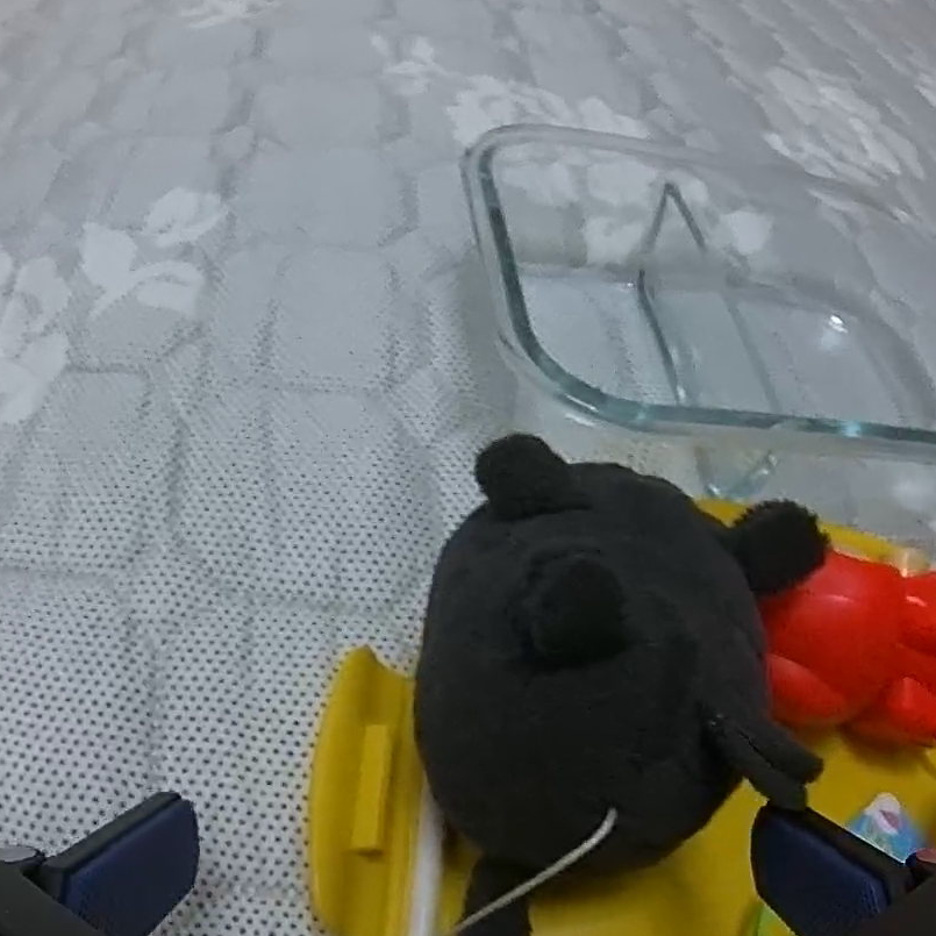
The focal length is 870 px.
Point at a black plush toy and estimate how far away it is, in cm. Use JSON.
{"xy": [588, 661], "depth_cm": 13.5}
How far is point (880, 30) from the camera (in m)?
0.629
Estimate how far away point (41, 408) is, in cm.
22.7
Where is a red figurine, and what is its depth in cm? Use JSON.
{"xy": [879, 650], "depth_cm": 18.4}
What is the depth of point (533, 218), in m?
0.320
